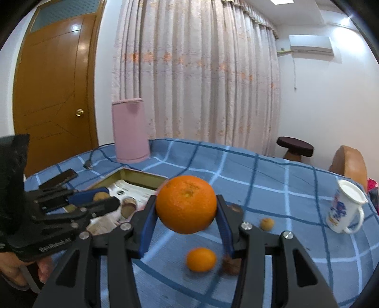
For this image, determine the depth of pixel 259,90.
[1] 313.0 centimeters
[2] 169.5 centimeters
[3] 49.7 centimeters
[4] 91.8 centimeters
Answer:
2
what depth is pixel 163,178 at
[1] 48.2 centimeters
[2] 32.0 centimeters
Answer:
2
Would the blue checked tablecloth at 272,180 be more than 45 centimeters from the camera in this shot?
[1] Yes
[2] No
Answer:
2
